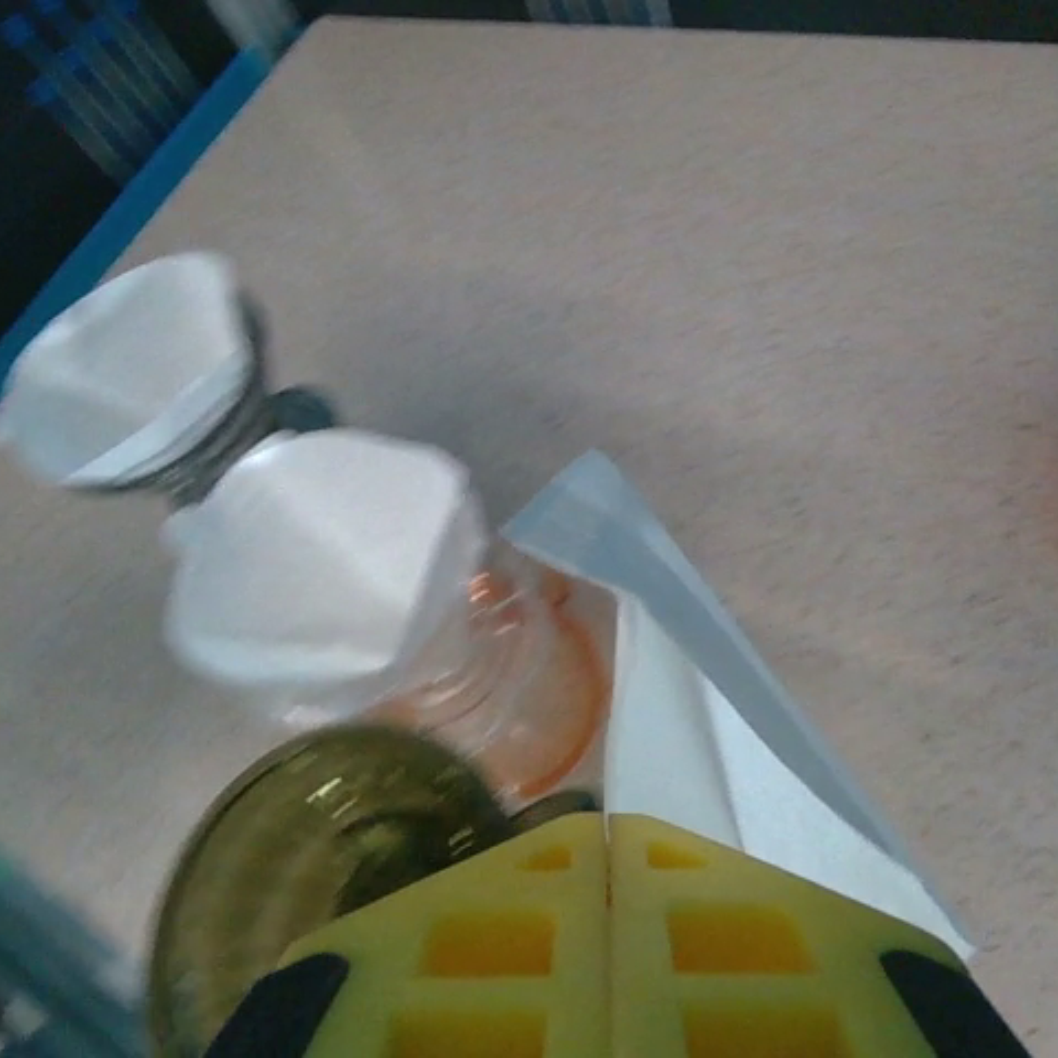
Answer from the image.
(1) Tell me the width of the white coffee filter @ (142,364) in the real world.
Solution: approx. 10.3 cm
